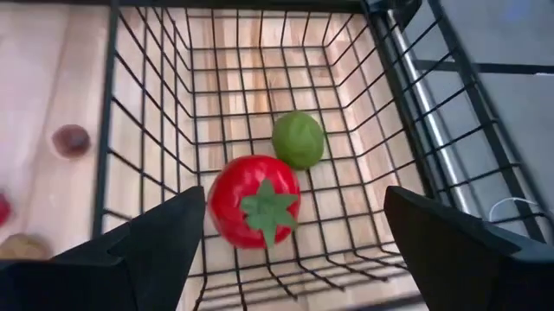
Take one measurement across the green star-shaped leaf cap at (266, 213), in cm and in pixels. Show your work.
Real size ≈ 3.4 cm
Opposite edges: (251, 228), (289, 194)
Size in the image = √((289 − 251)² + (228 − 194)²) = 51 px
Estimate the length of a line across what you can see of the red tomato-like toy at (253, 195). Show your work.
Real size ≈ 6.3 cm
Opposite edges: (253, 155), (253, 247)
Size in the image = 247 − 155 = 92 px
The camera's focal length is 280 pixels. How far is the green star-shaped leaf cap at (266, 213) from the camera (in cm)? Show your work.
Distance = focal length × real size / size in the image = 280 × 3.4 / 51 = 18.7 cm
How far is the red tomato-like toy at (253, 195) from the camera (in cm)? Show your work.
Distance = focal length × real size / size in the image = 280 × 6.3 / 92 = 19.2 cm
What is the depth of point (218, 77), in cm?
29.7
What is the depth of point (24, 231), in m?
0.215
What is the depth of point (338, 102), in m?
0.306
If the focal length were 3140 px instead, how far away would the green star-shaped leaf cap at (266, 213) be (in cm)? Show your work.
Distance = focal length × real size / size in the image = 3140 × 3.4 / 51 = 209.3 cm
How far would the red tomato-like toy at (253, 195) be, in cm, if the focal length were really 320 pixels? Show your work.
Distance = focal length × real size / size in the image = 320 × 6.3 / 92 = 21.9 cm
